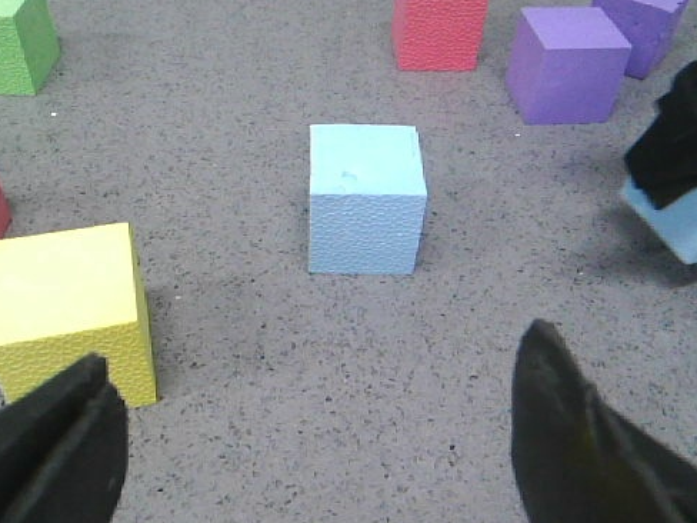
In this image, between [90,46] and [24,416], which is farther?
[90,46]

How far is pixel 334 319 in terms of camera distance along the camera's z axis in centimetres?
36.8

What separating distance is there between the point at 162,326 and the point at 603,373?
0.223 metres

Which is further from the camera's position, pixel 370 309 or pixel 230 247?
pixel 230 247

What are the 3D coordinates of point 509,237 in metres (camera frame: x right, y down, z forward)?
(0.096, -0.014, 0.420)

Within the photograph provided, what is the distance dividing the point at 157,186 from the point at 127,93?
112mm

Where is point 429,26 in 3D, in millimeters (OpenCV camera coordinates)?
(60, -176, 524)

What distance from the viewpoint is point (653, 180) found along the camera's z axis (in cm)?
36.5

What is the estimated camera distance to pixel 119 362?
0.980 ft

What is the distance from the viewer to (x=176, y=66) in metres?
0.537

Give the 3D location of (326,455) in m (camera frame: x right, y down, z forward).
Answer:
(-0.010, 0.086, 0.313)

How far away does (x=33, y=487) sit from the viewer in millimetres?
81

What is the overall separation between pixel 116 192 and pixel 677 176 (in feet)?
1.034

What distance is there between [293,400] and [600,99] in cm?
31.8

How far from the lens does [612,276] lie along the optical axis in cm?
40.0

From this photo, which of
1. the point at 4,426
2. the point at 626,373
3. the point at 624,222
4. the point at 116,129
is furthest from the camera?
the point at 116,129

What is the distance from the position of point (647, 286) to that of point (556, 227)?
2.44 inches

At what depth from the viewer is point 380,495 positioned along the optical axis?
0.301m

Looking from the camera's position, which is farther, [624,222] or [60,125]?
[60,125]

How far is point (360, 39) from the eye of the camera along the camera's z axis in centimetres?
58.3

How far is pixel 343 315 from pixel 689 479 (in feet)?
0.966

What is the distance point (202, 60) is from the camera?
0.544 meters

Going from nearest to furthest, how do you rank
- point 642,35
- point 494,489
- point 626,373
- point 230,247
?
point 494,489
point 626,373
point 230,247
point 642,35
